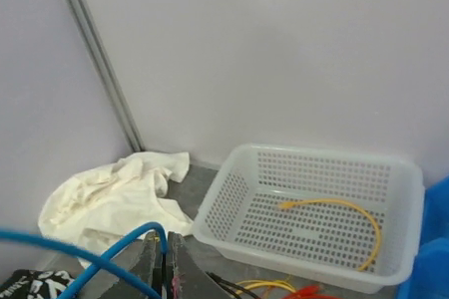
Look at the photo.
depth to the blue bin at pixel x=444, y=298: 59.7 centimetres
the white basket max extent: 35.5 centimetres
